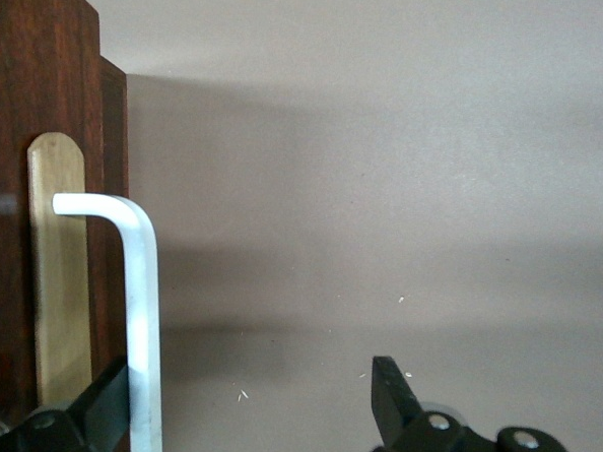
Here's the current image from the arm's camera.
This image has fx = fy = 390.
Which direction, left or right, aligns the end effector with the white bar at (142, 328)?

Left.

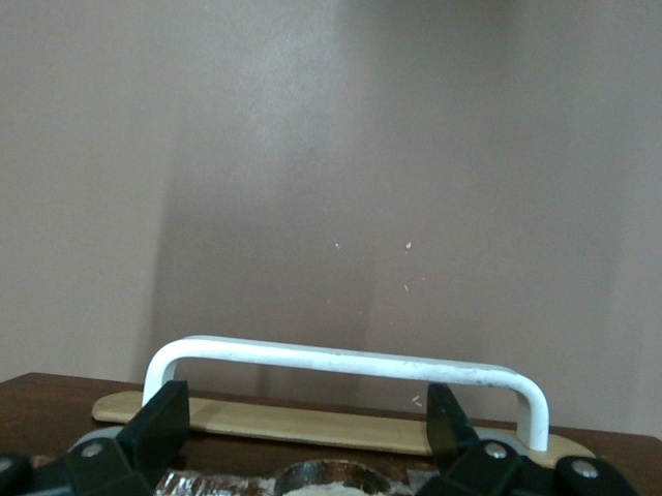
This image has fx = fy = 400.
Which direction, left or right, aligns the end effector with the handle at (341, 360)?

Right.

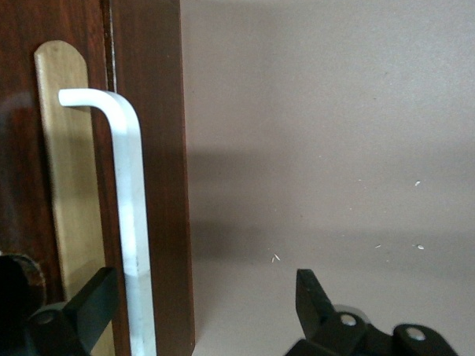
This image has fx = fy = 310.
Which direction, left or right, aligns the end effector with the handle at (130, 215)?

Left.

